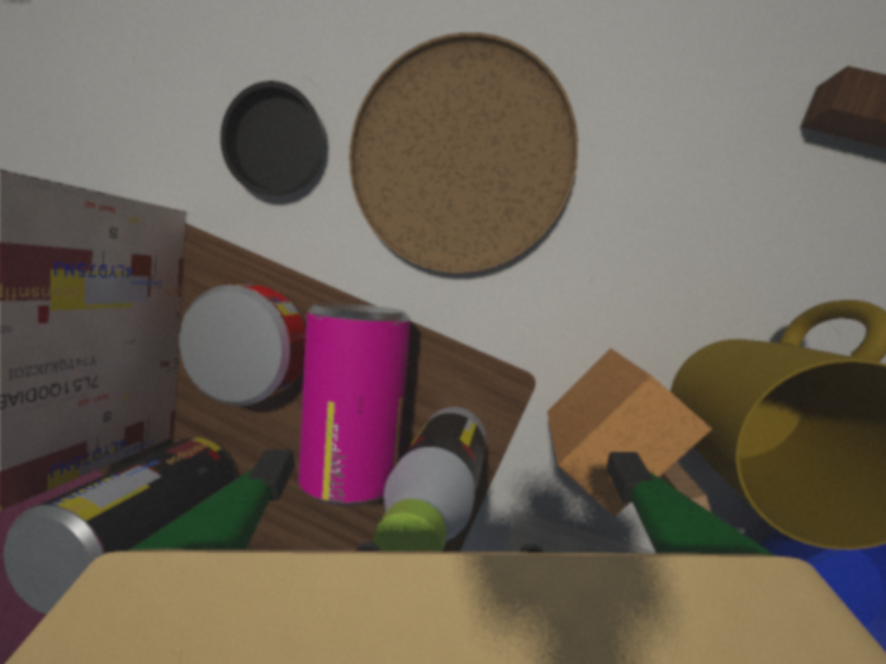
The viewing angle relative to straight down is 11°.
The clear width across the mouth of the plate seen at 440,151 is 147 mm.
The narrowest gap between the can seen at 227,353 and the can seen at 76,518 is 48 mm.
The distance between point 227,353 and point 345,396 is 104 mm.
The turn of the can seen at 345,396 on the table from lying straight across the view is 85°.
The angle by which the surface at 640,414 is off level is 0°.
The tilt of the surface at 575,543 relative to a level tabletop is 90°.
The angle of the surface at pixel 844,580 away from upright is 90°.
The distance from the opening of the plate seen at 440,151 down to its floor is 9 mm.
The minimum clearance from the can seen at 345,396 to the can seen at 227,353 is 16 mm.
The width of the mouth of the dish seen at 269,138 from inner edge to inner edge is 68 mm.
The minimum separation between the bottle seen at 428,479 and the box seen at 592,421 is 46 mm.
